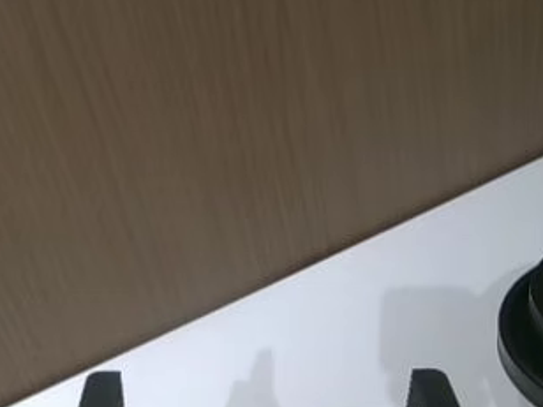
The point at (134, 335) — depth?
401 mm
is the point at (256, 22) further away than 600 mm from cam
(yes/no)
no
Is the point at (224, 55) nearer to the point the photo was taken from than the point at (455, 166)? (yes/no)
yes
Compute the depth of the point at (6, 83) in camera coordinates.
321 mm
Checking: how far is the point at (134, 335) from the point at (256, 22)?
189 mm
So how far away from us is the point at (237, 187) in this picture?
401 mm
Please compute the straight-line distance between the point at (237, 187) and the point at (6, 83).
139 mm
